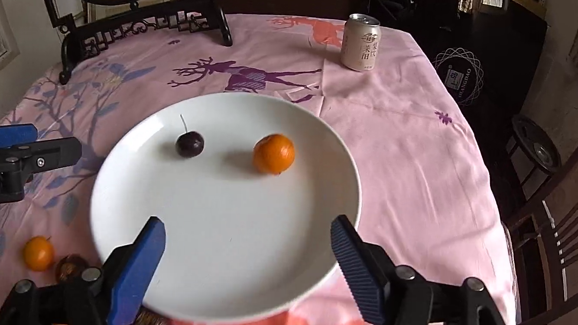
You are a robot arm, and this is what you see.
1. In a re-render with exponential distance fog, which would show stronger contrast, the drink can at (362,30) or the small orange at (274,154)? Return JSON.
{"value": "the small orange"}
2. Suppose a radar at the camera lens pinged once. Would the echo off the drink can at (362,30) arrive before the echo off the small orange at (274,154)? Return JSON.
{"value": "no"}
3. If this image were projected onto a thin translucent screen, which side of the drink can at (362,30) would the small orange at (274,154) seem to be on, left or right, to someone standing beside the projector? Return JSON.
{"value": "left"}
4. If a vertical crop line were drawn between the small dark plum at (189,144) and the drink can at (362,30), which side, right or left, should you keep to retain the drink can at (362,30)? Return JSON.
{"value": "right"}
5. If this picture were rotated 90 degrees clockwise, which of the drink can at (362,30) or the small orange at (274,154) would be further left? Return JSON.
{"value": "the small orange"}
